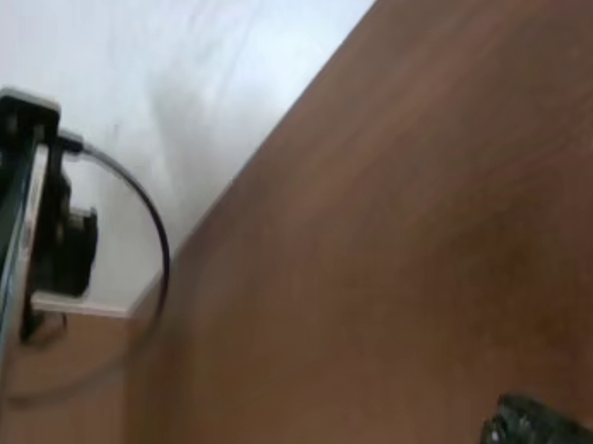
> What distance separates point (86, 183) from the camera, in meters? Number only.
0.702
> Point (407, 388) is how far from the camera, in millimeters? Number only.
389
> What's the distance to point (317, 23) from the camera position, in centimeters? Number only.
53.4
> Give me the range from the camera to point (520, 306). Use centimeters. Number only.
32.7
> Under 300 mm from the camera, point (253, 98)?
Nope.
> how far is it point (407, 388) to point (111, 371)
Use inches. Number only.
30.2
